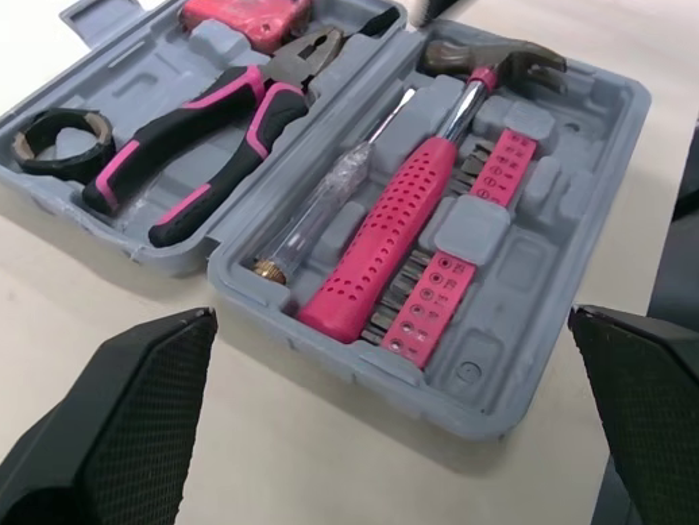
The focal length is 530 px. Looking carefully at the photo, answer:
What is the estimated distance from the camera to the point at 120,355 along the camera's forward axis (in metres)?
0.073

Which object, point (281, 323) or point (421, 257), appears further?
point (421, 257)

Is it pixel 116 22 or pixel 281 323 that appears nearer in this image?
pixel 281 323

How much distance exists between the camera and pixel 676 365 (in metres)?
0.069

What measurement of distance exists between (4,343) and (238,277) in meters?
0.089

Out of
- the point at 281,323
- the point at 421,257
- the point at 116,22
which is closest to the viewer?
the point at 281,323

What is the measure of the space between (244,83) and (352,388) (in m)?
0.151

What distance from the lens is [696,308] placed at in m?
0.328

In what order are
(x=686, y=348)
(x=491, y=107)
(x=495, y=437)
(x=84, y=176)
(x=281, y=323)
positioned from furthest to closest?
(x=491, y=107)
(x=84, y=176)
(x=281, y=323)
(x=495, y=437)
(x=686, y=348)

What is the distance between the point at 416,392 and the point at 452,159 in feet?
0.358

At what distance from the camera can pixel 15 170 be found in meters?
0.227

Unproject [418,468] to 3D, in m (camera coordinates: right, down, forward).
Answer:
(0.022, 0.065, 0.164)

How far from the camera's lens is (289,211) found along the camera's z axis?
211 millimetres

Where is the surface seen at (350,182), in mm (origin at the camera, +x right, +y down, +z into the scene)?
(0, -33, 221)

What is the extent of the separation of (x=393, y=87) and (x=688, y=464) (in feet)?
0.724

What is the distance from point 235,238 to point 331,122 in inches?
2.92

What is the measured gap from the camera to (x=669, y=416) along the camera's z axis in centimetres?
7.1

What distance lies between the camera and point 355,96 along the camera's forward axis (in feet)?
0.811

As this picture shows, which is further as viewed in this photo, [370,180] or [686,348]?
[370,180]

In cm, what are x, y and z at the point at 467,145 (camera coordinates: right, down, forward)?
(5.3, -5.3, 24.1)

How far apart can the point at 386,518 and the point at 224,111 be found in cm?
18.5

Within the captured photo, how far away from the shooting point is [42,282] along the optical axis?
0.205 meters

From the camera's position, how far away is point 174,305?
0.199 meters
